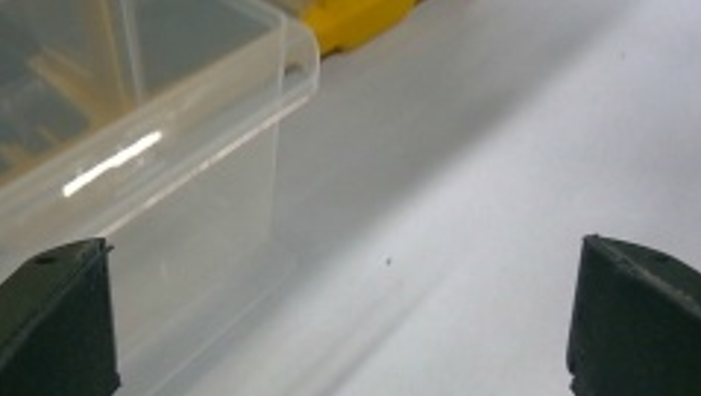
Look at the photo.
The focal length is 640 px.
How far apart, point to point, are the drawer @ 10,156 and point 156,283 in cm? ~6.9 cm
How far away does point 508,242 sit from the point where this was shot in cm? ~25.3 cm
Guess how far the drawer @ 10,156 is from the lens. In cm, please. ~20.4 cm
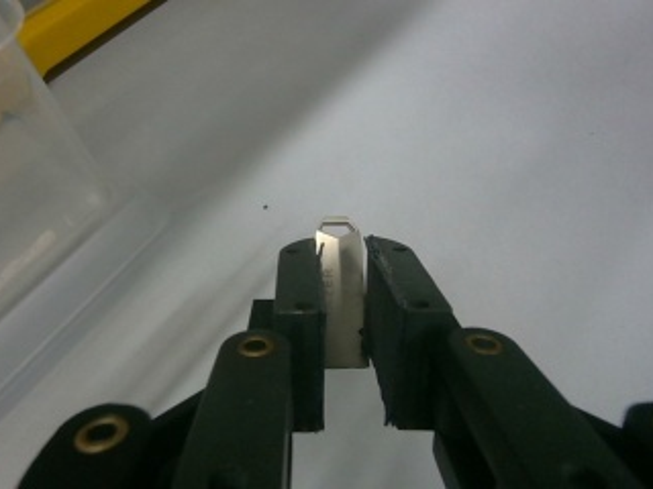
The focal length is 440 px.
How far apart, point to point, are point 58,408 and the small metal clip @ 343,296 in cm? ~9.5 cm
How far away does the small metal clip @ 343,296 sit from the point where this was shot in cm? ~9.2 cm
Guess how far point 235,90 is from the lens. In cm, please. ~17.9 cm
